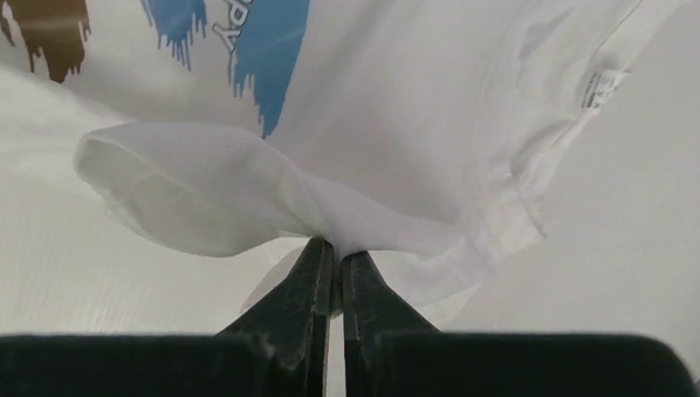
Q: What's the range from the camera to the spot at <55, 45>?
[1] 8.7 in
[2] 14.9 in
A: [1] 8.7 in
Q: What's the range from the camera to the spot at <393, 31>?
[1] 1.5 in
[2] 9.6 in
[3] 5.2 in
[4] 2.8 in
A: [2] 9.6 in
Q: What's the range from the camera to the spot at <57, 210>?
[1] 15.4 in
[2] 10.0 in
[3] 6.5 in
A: [2] 10.0 in
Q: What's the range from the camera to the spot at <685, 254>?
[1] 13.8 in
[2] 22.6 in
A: [1] 13.8 in
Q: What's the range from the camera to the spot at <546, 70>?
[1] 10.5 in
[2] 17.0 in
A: [1] 10.5 in
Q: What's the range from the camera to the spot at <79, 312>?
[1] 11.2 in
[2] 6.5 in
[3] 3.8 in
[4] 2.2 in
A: [1] 11.2 in
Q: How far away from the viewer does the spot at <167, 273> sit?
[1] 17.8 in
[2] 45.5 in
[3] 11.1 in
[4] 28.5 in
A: [3] 11.1 in
